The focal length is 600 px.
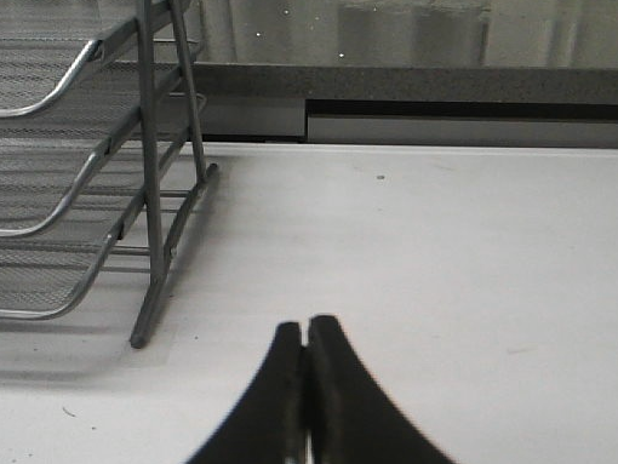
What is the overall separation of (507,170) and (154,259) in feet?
1.291

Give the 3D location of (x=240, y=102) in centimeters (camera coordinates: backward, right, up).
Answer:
(-67.1, -7.8, 14.7)

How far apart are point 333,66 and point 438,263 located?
0.895 feet

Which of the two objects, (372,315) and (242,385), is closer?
(242,385)

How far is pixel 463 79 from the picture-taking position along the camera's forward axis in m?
0.641

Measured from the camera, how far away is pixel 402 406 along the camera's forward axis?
1.147ft

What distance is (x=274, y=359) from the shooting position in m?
0.097

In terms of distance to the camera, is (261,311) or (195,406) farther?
(261,311)

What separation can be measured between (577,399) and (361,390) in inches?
12.49

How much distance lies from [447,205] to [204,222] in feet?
0.748

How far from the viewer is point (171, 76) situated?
0.469 metres

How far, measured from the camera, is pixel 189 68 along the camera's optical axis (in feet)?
1.612

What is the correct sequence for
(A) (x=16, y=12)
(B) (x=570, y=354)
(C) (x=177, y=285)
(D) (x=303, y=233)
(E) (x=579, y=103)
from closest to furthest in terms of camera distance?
(B) (x=570, y=354), (C) (x=177, y=285), (D) (x=303, y=233), (A) (x=16, y=12), (E) (x=579, y=103)

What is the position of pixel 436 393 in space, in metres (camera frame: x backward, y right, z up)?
(-0.359, 0.075, -0.094)

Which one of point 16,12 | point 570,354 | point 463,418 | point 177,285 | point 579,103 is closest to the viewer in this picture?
point 463,418

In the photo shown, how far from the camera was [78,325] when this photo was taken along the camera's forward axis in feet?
1.331

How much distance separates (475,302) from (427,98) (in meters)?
0.295

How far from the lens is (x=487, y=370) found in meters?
0.375

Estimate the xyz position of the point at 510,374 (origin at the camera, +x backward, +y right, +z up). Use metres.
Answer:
(-0.372, 0.123, -0.087)

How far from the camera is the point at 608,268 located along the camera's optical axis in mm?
477

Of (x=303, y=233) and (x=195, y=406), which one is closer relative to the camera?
(x=195, y=406)

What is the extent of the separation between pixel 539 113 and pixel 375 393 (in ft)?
2.177

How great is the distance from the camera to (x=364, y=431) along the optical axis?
75mm
